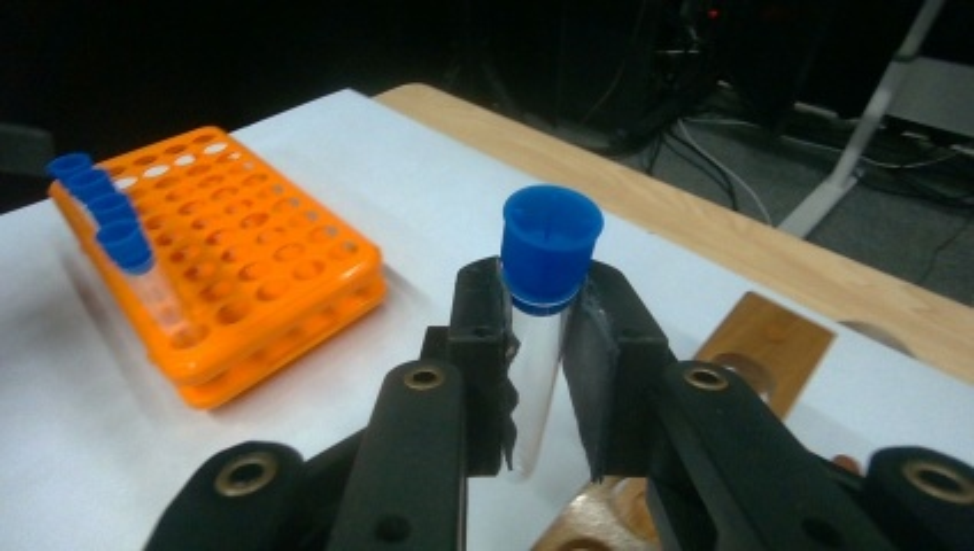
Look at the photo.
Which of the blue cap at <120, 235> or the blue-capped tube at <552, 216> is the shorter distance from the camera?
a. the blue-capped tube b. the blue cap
a. the blue-capped tube
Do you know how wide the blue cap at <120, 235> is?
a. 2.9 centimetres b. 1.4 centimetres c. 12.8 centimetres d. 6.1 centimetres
b. 1.4 centimetres
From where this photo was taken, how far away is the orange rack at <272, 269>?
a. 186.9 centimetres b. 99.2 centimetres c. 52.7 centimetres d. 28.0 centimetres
d. 28.0 centimetres
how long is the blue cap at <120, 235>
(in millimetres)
22 millimetres
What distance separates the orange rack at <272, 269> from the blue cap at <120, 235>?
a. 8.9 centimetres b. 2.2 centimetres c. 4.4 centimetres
a. 8.9 centimetres
